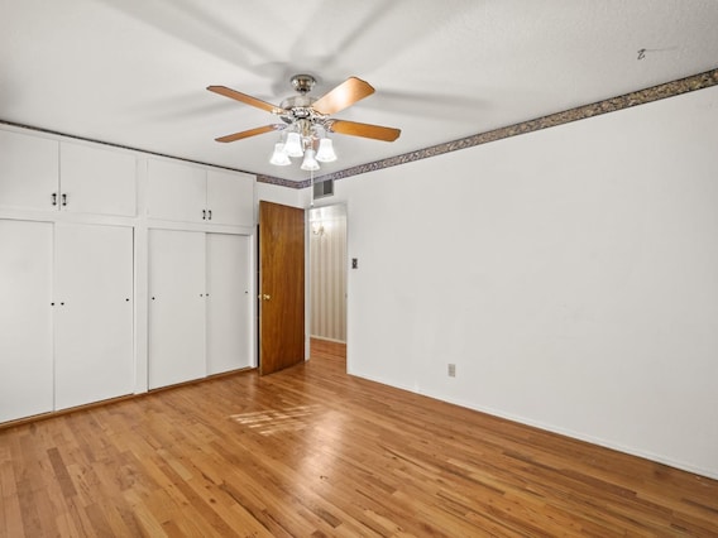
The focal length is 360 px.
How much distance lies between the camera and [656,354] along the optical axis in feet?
8.41

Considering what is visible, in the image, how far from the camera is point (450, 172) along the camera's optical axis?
360 centimetres

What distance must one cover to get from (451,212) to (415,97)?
1.30 m

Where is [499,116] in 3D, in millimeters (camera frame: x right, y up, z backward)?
(1142, 1242, -3006)

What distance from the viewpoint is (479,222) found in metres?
3.42

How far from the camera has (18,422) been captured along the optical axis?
2.94m

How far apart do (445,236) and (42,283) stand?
3.73m

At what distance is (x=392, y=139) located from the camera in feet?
7.99

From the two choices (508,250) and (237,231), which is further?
(237,231)

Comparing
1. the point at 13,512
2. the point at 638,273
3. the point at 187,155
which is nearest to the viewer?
the point at 13,512

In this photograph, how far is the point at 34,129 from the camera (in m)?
3.03

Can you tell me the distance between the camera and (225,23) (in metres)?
1.77

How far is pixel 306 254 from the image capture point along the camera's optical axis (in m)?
5.06

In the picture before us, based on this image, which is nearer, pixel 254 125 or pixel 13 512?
pixel 13 512

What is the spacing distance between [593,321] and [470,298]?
3.22 ft

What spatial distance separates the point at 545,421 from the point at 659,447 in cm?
70

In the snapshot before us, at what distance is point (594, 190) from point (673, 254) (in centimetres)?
66

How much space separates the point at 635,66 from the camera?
2275 mm

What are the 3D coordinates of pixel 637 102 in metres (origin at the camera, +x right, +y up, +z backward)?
(1.94, 1.16, -2.62)

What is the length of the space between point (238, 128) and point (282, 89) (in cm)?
86

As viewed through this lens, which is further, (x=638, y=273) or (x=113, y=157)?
(x=113, y=157)

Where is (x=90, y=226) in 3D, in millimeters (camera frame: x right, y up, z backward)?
(-2562, 403, -3338)

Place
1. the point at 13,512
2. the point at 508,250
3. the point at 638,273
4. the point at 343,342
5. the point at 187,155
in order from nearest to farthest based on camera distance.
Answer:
the point at 13,512 → the point at 638,273 → the point at 508,250 → the point at 187,155 → the point at 343,342
